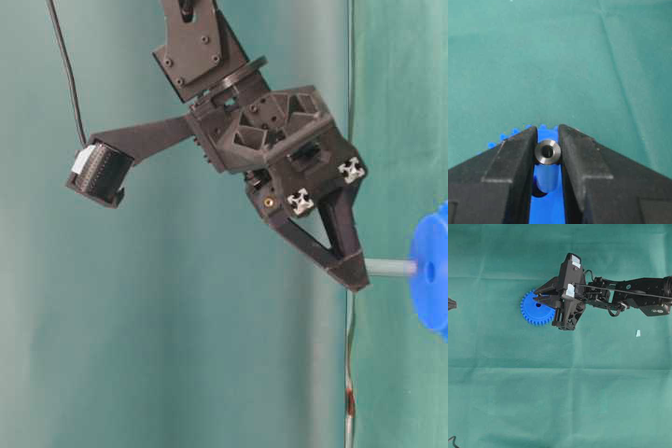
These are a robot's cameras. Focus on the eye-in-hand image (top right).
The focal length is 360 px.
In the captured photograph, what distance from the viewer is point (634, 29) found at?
29.8cm

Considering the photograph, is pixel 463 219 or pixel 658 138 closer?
pixel 463 219

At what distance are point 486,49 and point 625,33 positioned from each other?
0.115 meters

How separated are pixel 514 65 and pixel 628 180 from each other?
205 mm

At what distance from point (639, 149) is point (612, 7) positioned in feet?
0.425

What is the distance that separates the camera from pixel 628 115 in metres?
0.262

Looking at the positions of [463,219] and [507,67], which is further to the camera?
[507,67]

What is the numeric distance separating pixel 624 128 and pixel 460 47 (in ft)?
0.474

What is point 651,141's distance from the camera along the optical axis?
0.254m

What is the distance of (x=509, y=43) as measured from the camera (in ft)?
0.947

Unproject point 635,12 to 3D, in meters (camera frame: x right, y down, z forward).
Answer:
(0.064, -0.085, 0.306)

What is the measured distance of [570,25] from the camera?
0.298 metres

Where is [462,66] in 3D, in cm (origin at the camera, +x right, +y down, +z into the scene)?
(-7.7, -3.6, 27.8)

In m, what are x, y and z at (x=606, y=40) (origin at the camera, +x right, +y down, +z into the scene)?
(0.038, -0.059, 0.292)

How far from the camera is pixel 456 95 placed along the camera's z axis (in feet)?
0.872

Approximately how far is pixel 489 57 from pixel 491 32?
2.5 cm

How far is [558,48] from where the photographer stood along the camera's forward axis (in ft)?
0.942

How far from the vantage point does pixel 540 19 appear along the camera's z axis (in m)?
0.300

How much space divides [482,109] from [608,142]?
9.6cm

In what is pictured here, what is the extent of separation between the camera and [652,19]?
0.303 meters

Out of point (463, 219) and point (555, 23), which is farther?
point (555, 23)
